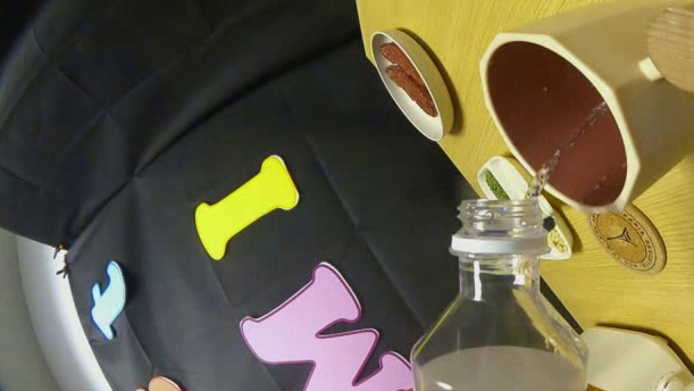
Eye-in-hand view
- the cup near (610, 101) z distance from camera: 8.0 centimeters.
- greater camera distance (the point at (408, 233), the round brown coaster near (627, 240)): The point at (408, 233).
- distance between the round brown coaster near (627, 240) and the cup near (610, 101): 26.3 centimeters.
